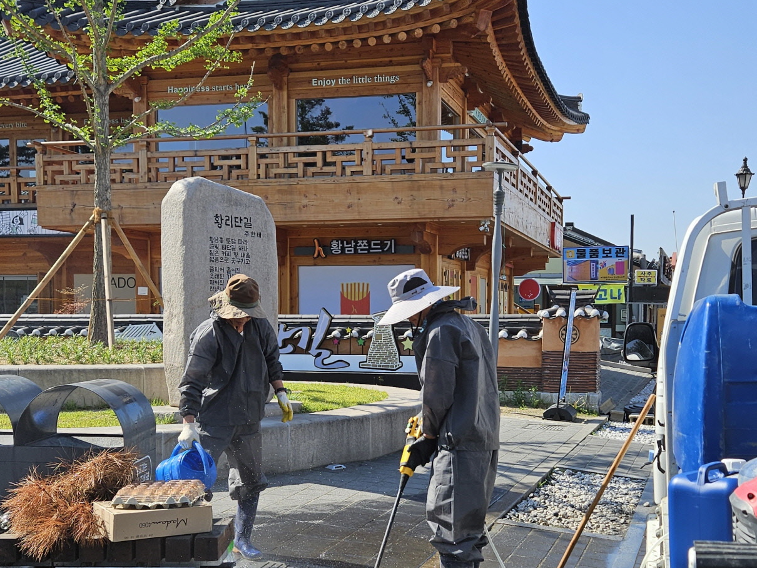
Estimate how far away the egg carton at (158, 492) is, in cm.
375.6
